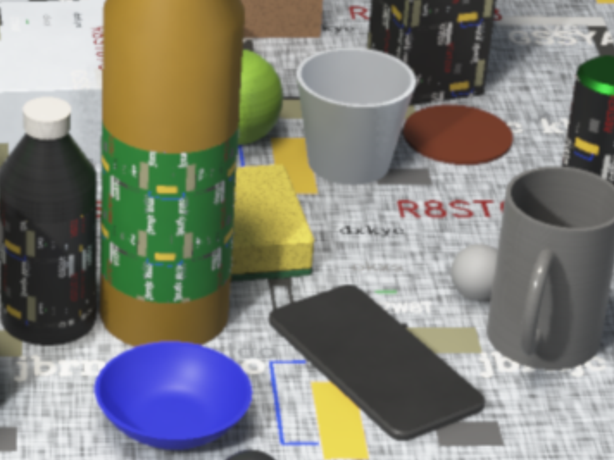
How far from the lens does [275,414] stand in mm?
1360

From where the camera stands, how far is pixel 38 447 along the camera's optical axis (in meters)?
1.317

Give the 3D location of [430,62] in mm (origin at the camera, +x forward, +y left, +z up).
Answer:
(1684, -97, 132)

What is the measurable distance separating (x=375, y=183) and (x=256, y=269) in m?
0.163

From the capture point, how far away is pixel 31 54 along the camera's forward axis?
62.83 inches

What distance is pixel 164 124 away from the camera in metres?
1.311

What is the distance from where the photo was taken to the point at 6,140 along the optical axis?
5.156 feet

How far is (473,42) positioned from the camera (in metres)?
1.688

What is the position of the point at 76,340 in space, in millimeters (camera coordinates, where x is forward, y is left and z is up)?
(1412, 154, -74)

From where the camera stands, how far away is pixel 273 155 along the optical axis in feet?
5.328

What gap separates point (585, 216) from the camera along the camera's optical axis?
1432 millimetres
